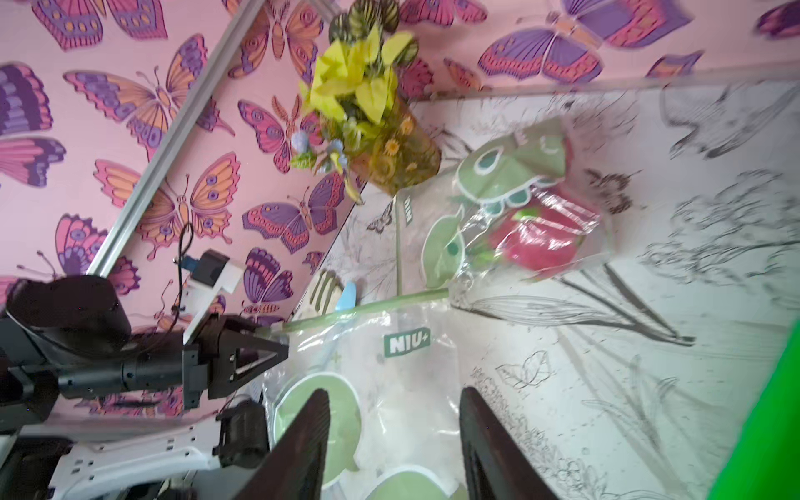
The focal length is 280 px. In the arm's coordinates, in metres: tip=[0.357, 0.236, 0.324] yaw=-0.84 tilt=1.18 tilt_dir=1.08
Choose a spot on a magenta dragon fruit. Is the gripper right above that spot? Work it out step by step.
Magenta dragon fruit: at (541, 242)
Spot straight below the gripper: (583, 435)
Gap right in the picture ≈ 0.029 m, after correcting for the viewing angle (in raw pixels, the point is left of the landing spot)
Gap up in the picture ≈ 0.169 m
Picture right, in the arm's axes = (cos(yaw), sin(yaw)) = (cos(-0.84), sin(-0.84)) = (0.667, -0.745)
Picture up, in the arm's axes = (-sin(yaw), cos(yaw)) = (0.745, 0.667)
Move = gap right · picture right + gap up · picture up = 0.029 · (0.667, -0.745) + 0.169 · (0.745, 0.667) = (0.145, 0.091) m
Target = tip + move = (0.357, 0.236) + (0.145, 0.091) = (0.502, 0.327) m
Distance to move = √(0.145² + 0.091²) = 0.171 m
Lined up (within 0.02 m)? 0.171 ≥ 0.02, so no
